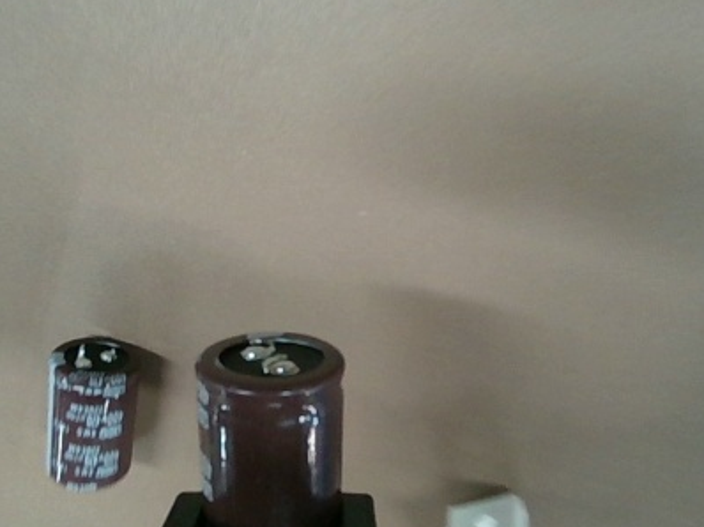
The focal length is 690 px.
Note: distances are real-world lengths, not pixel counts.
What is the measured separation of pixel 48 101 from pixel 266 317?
0.100 m

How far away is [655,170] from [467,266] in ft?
0.191

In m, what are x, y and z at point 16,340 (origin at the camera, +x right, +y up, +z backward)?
(-0.126, -0.029, -0.250)

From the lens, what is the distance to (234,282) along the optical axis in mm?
228

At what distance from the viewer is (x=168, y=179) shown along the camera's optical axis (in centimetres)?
22.1

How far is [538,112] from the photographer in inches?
7.78

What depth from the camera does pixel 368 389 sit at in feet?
0.759

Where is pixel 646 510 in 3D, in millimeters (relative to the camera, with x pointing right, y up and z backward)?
(98, -82, -228)

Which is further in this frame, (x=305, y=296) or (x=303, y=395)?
(x=305, y=296)

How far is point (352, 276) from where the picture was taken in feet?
0.724

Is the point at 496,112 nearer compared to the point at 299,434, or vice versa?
the point at 299,434

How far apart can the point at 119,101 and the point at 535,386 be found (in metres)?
0.161

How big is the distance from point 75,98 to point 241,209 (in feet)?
0.211

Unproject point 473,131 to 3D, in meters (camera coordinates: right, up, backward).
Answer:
(0.035, 0.038, -0.202)

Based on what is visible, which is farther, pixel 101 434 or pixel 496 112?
pixel 101 434

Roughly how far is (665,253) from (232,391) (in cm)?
13.8

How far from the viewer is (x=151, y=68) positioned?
0.211 m

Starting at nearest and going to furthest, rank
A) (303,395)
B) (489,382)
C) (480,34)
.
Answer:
(303,395) < (480,34) < (489,382)

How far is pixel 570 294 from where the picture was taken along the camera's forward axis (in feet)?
0.693

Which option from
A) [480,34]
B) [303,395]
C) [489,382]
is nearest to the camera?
[303,395]

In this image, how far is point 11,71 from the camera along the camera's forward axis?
21.9 centimetres

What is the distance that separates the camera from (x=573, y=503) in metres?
0.232

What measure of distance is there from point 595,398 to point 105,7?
19.5 cm
